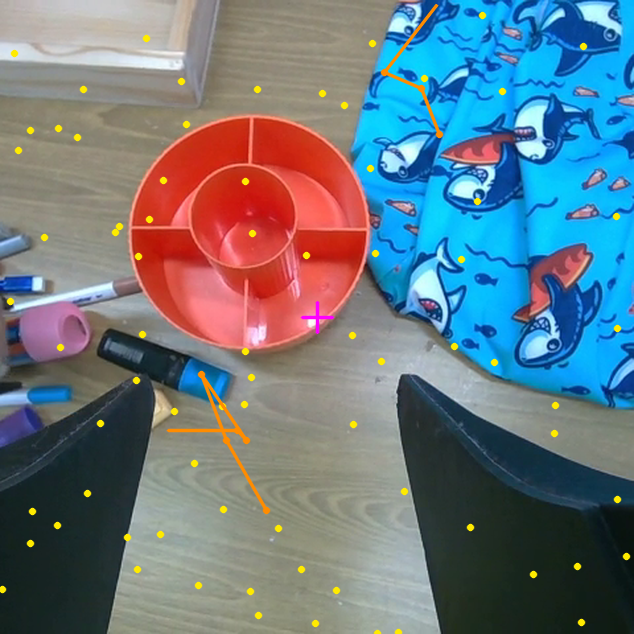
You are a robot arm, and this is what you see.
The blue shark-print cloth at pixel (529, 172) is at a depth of thirty-five centimetres.
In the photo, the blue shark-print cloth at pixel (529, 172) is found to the right of the gripper.
